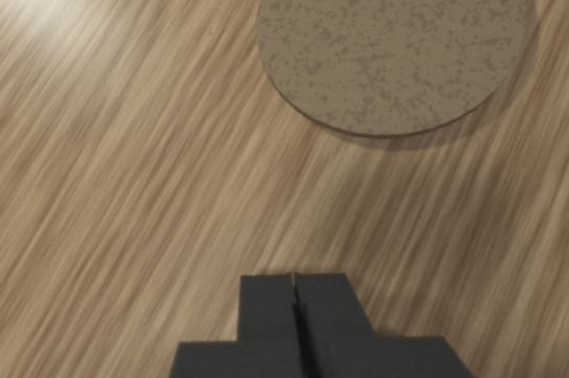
[request] Report the horizontal and vertical correction that brings the gripper in line with the coaster seen at (390, 29).
Options: right 3.7 centimeters, down 8.3 centimeters | left 3.7 centimeters, up 8.3 centimeters | left 3.7 centimeters, down 8.3 centimeters | right 3.7 centimeters, up 8.3 centimeters
[reply] right 3.7 centimeters, up 8.3 centimeters
[request] How far forward is the coaster seen at (390, 29), measured from the fingertips along where the gripper points?
Options: 18.3 centimeters | 2.1 centimeters | 8.9 centimeters | 4.3 centimeters
[reply] 4.3 centimeters
[request] How should I move — left/right, up/down — so the gripper aims at the surface at (537, 88)?
Options: left 8.1 centimeters, down 6.3 centimeters | right 8.1 centimeters, down 6.3 centimeters | left 8.1 centimeters, up 6.3 centimeters | right 8.1 centimeters, up 6.3 centimeters
[reply] right 8.1 centimeters, up 6.3 centimeters
[request] Estimate how far the surface at (299, 10) sits to the left or right of the gripper tips.
[reply] Right 0.5 centimeters
[request] What forward distance along the approach axis separates the fingertips from the surface at (537, 88)?
Options: 1.6 centimeters | 2.8 centimeters | 0.9 centimeters
[reply] 2.8 centimeters
